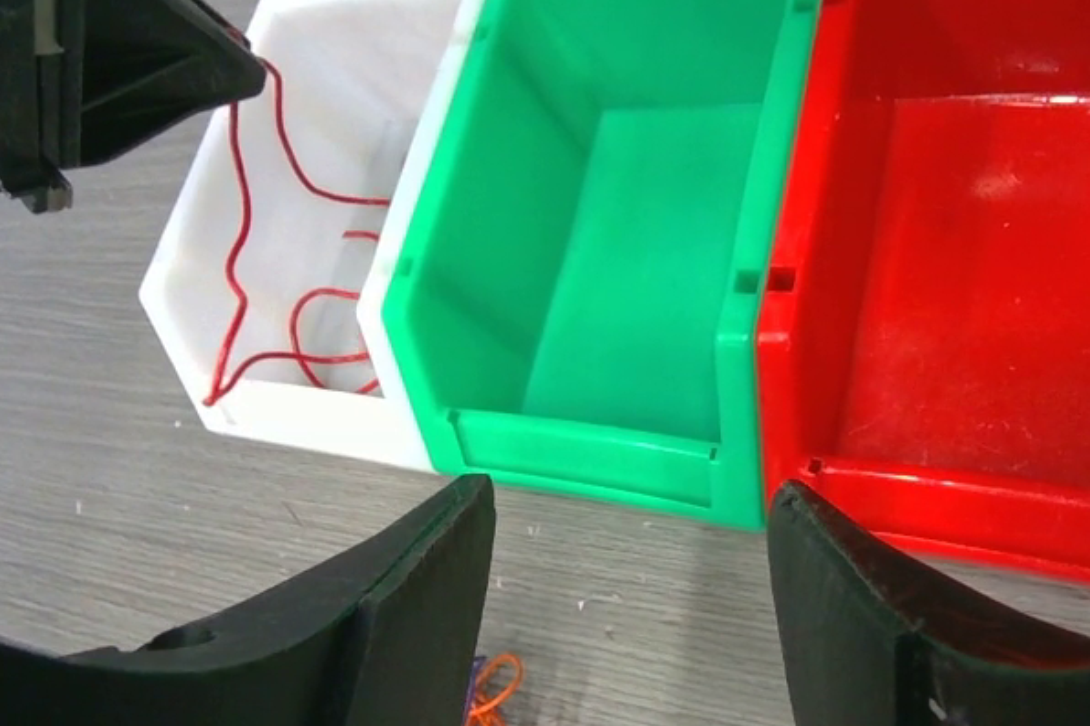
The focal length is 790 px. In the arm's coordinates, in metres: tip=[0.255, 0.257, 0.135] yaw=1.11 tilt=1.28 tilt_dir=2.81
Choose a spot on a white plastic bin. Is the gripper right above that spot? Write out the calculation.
White plastic bin: pixel (363, 39)
Going straight down, the gripper lands at: (777, 588)
Error right in the picture ≈ -0.145 m
Error up in the picture ≈ 0.225 m
Picture right, in the arm's axes = (cos(yaw), sin(yaw)) = (cos(1.11), sin(1.11)) = (0.445, 0.896)
Picture up, in the arm's axes = (-sin(yaw), cos(yaw)) = (-0.896, 0.445)
Move = error right × picture right + error up × picture up = -0.145 × (0.445, 0.896) + 0.225 × (-0.896, 0.445) = (-0.266, -0.030) m
New position = tip + move = (0.255, 0.257) + (-0.266, -0.030) = (-0.011, 0.227) m
Distance to move = √((-0.266)² + (-0.030)²) = 0.268 m
Lined up (within 0.02 m)? 0.268 ≥ 0.02, so no
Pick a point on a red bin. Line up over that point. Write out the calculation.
Red bin: pixel (1063, 341)
Going straight down, the gripper lands at: (777, 588)
Error right in the picture ≈ 0.095 m
Error up in the picture ≈ 0.069 m
Picture right, in the arm's axes = (cos(yaw), sin(yaw)) = (cos(1.11), sin(1.11)) = (0.445, 0.896)
Picture up, in the arm's axes = (-sin(yaw), cos(yaw)) = (-0.896, 0.445)
Move = error right × picture right + error up × picture up = 0.095 × (0.445, 0.896) + 0.069 × (-0.896, 0.445) = (-0.020, 0.116) m
New position = tip + move = (0.255, 0.257) + (-0.020, 0.116) = (0.235, 0.373) m
Distance to move = √((-0.020)² + 0.116²) = 0.118 m
Lined up already (within 0.02 m)? 0.118 ≥ 0.02, so no
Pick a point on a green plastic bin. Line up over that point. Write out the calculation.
Green plastic bin: pixel (573, 308)
Going straight down, the gripper lands at: (777, 588)
Error right in the picture ≈ -0.073 m
Error up in the picture ≈ 0.113 m
Picture right, in the arm's axes = (cos(yaw), sin(yaw)) = (cos(1.11), sin(1.11)) = (0.445, 0.896)
Picture up, in the arm's axes = (-sin(yaw), cos(yaw)) = (-0.896, 0.445)
Move = error right × picture right + error up × picture up = -0.073 × (0.445, 0.896) + 0.113 × (-0.896, 0.445) = (-0.134, -0.015) m
New position = tip + move = (0.255, 0.257) + (-0.134, -0.015) = (0.121, 0.242) m
Distance to move = √((-0.134)² + (-0.015)²) = 0.135 m
Lined up already (within 0.02 m)? 0.135 ≥ 0.02, so no
